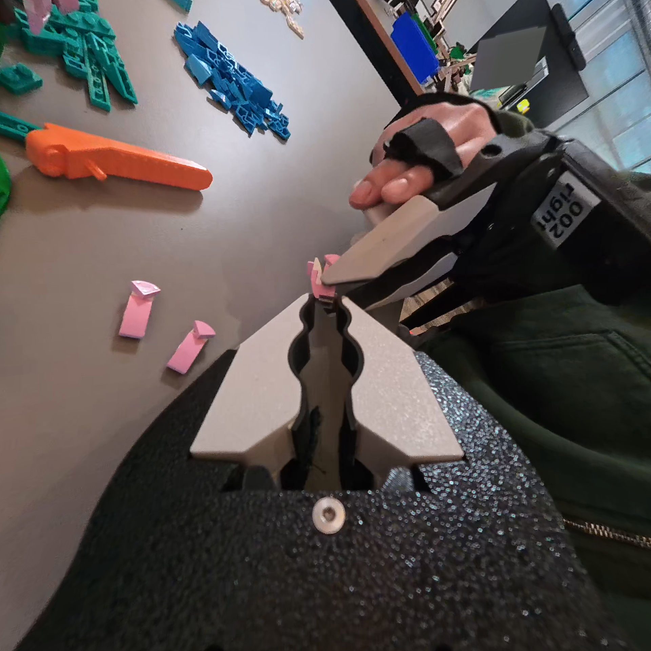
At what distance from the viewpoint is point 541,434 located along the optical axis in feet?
0.61

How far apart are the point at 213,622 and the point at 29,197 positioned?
15.1 centimetres

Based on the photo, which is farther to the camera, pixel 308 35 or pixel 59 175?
pixel 308 35

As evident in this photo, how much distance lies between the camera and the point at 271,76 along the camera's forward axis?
276mm

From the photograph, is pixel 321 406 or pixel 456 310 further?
pixel 456 310

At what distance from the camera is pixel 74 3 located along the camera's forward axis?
0.386ft

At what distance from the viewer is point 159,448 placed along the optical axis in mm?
64

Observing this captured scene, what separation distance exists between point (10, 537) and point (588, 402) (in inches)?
11.25

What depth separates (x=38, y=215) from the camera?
0.348 feet

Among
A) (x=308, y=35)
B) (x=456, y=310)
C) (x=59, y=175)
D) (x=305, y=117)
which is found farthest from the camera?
(x=456, y=310)

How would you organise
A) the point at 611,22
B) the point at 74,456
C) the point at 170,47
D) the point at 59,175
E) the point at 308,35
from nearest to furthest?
the point at 74,456
the point at 59,175
the point at 170,47
the point at 308,35
the point at 611,22

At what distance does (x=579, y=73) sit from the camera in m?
3.96

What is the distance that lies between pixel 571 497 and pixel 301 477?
0.551ft

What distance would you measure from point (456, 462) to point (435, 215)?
11.1 cm

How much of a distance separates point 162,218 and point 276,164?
4.81 inches

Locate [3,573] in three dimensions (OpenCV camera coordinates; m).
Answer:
(-0.084, 0.065, 0.072)

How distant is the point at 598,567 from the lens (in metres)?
0.15

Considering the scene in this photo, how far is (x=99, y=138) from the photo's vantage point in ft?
0.38

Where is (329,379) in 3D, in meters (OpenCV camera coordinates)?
(0.003, 0.034, 0.173)

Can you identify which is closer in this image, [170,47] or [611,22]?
[170,47]

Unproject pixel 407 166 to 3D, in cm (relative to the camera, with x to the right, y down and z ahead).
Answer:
(4.6, -8.9, 15.2)

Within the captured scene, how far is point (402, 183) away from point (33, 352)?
0.558 ft

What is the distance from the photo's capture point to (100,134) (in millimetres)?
135
